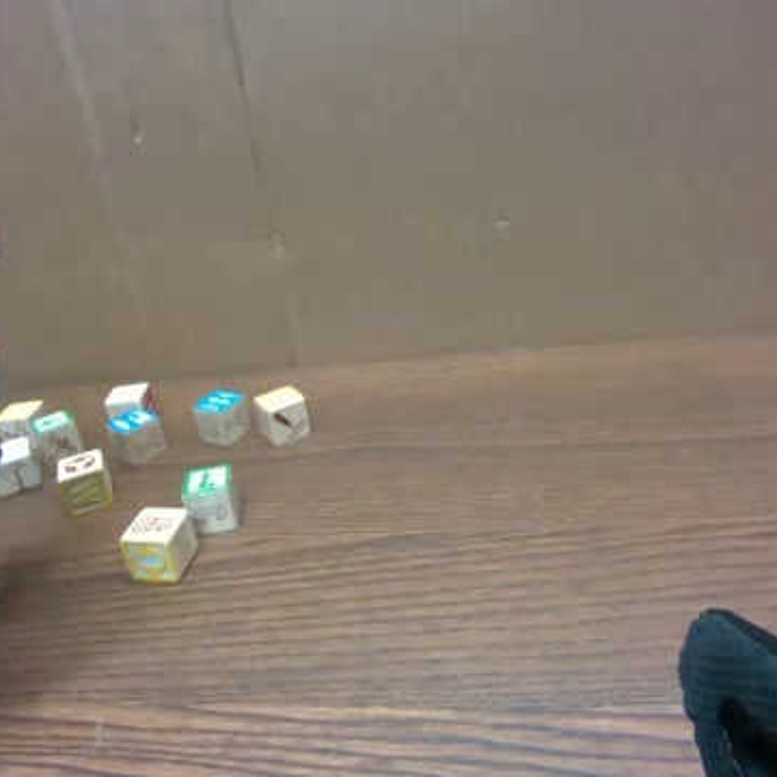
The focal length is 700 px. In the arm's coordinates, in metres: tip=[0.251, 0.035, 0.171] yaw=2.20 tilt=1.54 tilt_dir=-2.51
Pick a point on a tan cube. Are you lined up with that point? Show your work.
Tan cube: pixel (283, 421)
Spot straight below the gripper: below the picture
Error right in the picture ≈ -0.076 m
Error up in the picture ≈ 0.385 m
Picture right, in the arm's axes = (cos(yaw), sin(yaw)) = (cos(2.20), sin(2.20)) = (-0.589, 0.808)
Picture up, in the arm's axes = (-sin(yaw), cos(yaw)) = (-0.808, -0.589)
Move = error right × picture right + error up × picture up = -0.076 × (-0.589, 0.808) + 0.385 × (-0.808, -0.589) = (-0.266, -0.288) m
Goal = tip + move = (0.251, 0.035) + (-0.266, -0.288) = (-0.015, -0.253) m
Length of the move = √((-0.266)² + (-0.288)²) = 0.392 m
Lined up (within 0.02 m)? 0.392 ≥ 0.02, so no
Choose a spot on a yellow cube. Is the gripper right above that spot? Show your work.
Yellow cube: pixel (160, 536)
Spot straight below the gripper: below the picture
Error right in the picture ≈ -0.131 m
Error up in the picture ≈ 0.244 m
Picture right, in the arm's axes = (cos(yaw), sin(yaw)) = (cos(2.20), sin(2.20)) = (-0.589, 0.808)
Picture up, in the arm's axes = (-sin(yaw), cos(yaw)) = (-0.808, -0.589)
Move = error right × picture right + error up × picture up = -0.131 × (-0.589, 0.808) + 0.244 × (-0.808, -0.589) = (-0.120, -0.250) m
Goal = tip + move = (0.251, 0.035) + (-0.120, -0.250) = (0.131, -0.215) m
Length of the move = √((-0.120)² + (-0.250)²) = 0.277 m
Lined up (within 0.02 m)? 0.277 ≥ 0.02, so no
